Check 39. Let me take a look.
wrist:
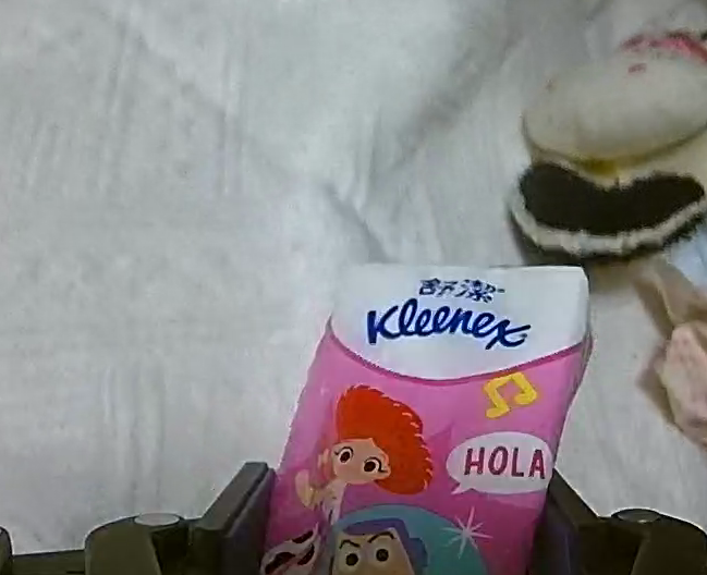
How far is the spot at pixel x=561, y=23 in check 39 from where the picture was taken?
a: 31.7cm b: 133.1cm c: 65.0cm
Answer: a
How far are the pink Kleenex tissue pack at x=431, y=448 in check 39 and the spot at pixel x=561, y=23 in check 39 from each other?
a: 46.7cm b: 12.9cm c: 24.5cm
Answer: c
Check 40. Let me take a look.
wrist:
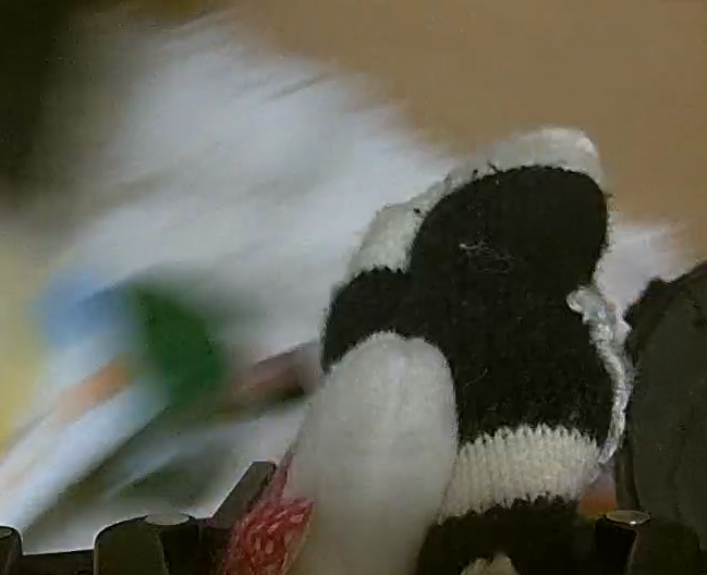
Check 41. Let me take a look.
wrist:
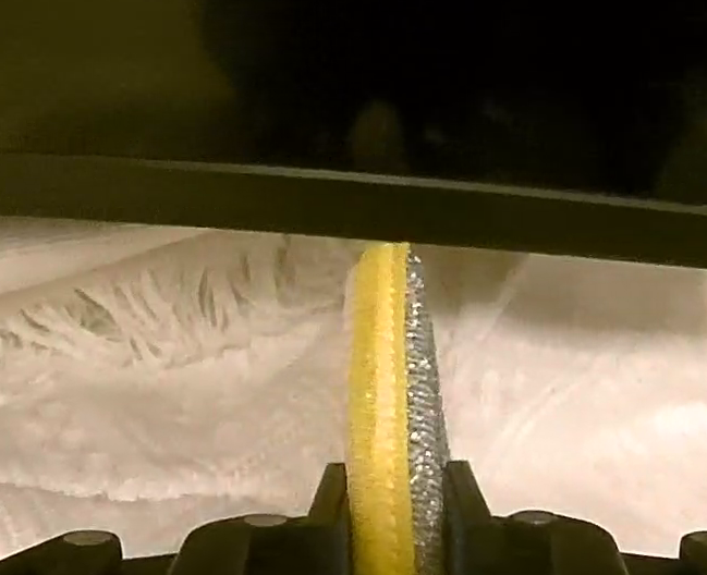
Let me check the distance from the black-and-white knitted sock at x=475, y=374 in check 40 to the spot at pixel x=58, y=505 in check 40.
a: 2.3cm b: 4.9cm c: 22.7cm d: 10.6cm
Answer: c
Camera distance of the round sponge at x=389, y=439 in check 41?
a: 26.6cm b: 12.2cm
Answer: b
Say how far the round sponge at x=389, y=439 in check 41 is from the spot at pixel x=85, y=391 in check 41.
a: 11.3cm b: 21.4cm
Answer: a
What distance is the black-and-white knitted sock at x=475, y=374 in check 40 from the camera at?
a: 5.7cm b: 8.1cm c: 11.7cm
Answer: c
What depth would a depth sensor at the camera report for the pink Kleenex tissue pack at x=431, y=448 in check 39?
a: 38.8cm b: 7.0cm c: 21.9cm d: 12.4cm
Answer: d
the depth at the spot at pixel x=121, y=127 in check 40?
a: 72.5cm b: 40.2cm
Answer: b
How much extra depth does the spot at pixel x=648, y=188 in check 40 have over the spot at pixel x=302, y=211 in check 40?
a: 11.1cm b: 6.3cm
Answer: a
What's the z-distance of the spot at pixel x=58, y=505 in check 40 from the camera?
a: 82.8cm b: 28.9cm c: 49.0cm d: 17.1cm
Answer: b
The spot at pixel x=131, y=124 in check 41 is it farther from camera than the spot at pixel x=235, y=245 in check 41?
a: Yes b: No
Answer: b
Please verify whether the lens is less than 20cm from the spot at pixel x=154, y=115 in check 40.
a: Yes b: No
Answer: b
